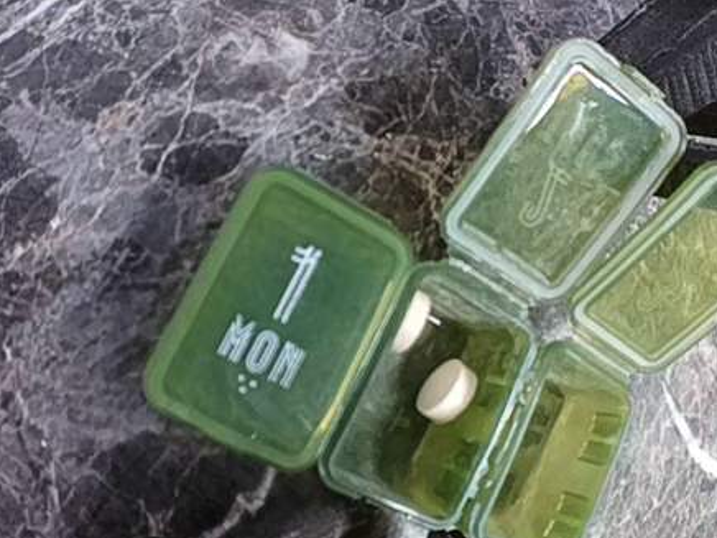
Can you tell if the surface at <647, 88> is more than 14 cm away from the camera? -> nope
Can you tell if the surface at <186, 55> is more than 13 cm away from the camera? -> nope
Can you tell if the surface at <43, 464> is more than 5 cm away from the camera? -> yep
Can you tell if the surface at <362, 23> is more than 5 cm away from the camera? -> yep
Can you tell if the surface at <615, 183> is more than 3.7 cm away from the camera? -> yep
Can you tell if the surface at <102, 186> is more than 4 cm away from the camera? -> yep
